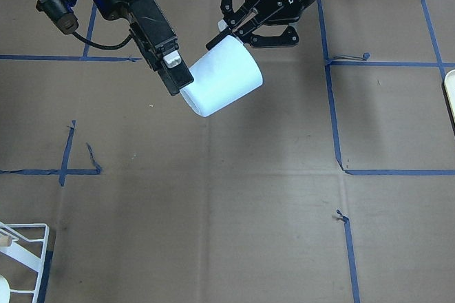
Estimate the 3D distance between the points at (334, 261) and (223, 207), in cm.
20.4
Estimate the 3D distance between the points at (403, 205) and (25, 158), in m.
0.673
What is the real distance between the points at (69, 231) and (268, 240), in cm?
33.1
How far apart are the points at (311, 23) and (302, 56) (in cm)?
9.0
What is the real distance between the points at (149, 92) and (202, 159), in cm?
17.6
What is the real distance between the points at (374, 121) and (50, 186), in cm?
60.3
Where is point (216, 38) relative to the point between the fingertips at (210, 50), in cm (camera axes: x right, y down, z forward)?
0.8, -1.3, -1.1
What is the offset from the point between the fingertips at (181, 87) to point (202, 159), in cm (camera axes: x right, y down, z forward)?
0.0, 12.2, 29.0
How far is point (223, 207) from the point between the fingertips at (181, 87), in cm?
32.0
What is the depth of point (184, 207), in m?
0.823
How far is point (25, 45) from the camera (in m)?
0.974
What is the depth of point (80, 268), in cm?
76.7
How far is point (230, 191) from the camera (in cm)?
83.7
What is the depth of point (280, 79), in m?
0.956
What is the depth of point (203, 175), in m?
0.853
